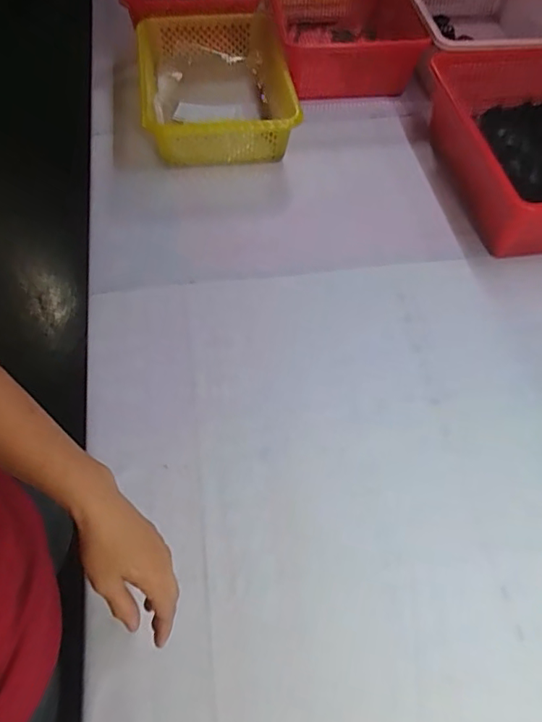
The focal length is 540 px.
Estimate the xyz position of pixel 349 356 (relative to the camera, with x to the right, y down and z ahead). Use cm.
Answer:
(10.6, -0.6, 74.2)

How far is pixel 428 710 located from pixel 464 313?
1.635 feet

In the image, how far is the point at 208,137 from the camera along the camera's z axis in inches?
34.59

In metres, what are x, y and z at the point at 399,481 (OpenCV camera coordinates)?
(0.150, 0.141, 0.638)

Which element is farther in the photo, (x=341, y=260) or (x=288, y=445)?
(x=341, y=260)

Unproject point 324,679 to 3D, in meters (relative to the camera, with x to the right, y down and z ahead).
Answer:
(0.053, 0.318, 0.539)

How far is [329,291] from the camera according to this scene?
804 mm

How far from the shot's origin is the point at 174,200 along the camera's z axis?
874 mm

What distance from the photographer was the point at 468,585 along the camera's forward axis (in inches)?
22.98

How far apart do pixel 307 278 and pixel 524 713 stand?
57.9 centimetres

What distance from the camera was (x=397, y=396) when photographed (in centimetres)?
70.8

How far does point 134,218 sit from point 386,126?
502 mm

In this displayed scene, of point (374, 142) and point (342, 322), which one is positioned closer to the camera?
point (342, 322)

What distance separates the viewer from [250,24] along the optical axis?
3.347 feet

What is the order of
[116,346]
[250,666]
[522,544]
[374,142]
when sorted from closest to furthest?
[250,666] < [522,544] < [116,346] < [374,142]

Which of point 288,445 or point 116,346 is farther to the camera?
point 116,346

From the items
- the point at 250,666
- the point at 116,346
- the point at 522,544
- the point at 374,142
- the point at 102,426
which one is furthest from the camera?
the point at 374,142

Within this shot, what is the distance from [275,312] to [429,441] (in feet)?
0.881

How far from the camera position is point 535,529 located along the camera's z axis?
0.614m

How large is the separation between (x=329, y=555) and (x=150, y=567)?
0.227 metres

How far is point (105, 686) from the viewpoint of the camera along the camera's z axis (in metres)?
0.510

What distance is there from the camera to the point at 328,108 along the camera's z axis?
40.19 inches

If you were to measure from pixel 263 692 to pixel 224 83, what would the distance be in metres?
1.040
